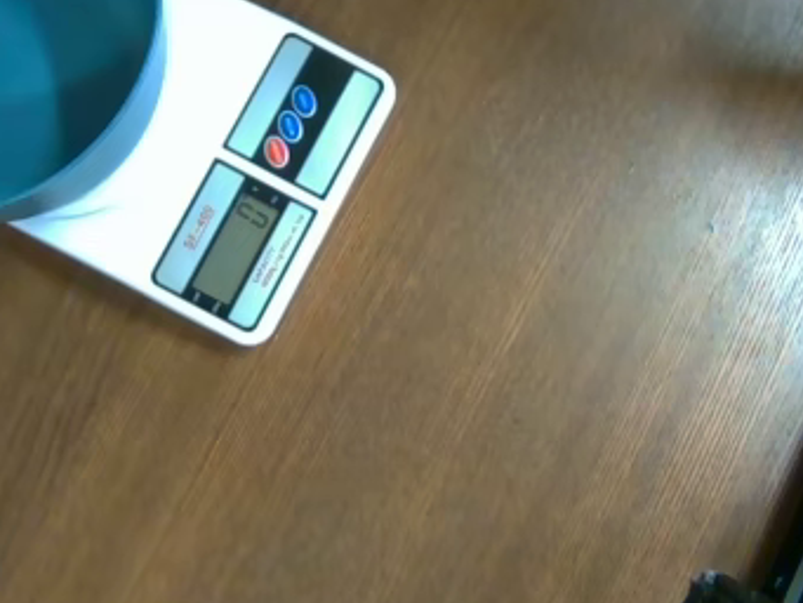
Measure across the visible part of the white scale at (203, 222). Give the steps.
True size ≈ 15.1 cm
Edges: (138, 290), (283, 20)
Apparent size = √((283 − 138)² + (290 − 20)²) = 306 px
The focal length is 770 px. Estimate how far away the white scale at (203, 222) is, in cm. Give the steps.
Depth = focal length × true size ÷ apparent size = 770 × 15.1 ÷ 306 = 38.0 cm
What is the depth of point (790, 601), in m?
0.340
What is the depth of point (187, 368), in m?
0.378
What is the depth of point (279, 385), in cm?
37.5
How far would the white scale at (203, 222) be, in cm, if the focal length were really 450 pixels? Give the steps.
Depth = focal length × true size ÷ apparent size = 450 × 15.1 ÷ 306 = 22.2 cm
